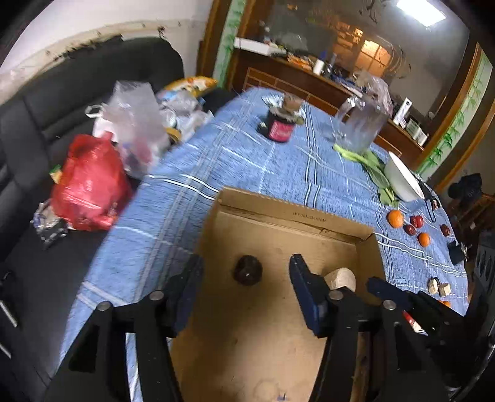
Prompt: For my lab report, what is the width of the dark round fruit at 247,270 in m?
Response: 0.026 m

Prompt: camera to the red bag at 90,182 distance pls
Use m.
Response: 0.360 m

